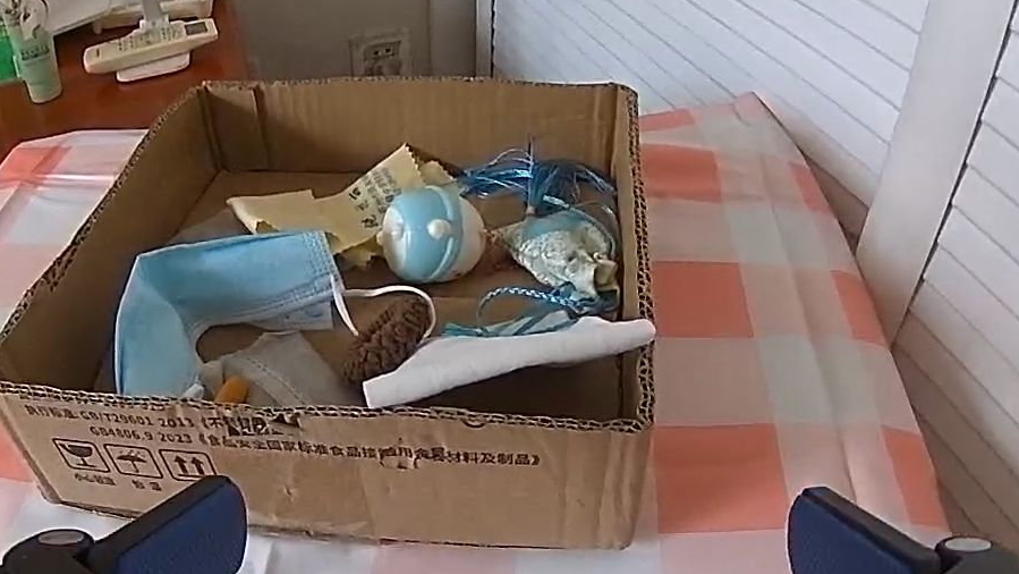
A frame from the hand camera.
The gripper is over the round blue toy and must go to the blue face mask. Which way across the image should it move, right or left?
[A] right
[B] left
B

In the camera view, does sliding the brown scrunchie away from the blue face mask mean moving it left or right?
[A] right
[B] left
A

Compared with panning right, does panning the camera left carry less or more chance of the cardboard box near (346, 463) blocking the middle of the view?
[A] more
[B] less
A

